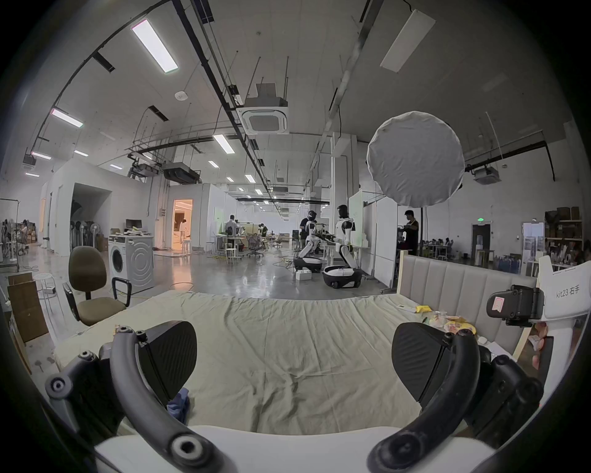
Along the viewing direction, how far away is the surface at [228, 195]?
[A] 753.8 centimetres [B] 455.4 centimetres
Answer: [A]
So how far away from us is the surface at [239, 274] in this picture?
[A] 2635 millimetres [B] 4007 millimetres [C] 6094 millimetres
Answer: [B]
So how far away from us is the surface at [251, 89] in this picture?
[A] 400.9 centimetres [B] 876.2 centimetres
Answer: [A]
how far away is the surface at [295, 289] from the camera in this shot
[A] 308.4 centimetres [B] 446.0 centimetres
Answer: [A]
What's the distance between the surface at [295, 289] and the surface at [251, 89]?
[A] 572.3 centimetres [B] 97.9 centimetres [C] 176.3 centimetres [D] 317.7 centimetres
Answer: [A]
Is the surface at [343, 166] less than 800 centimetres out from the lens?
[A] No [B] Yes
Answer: [B]
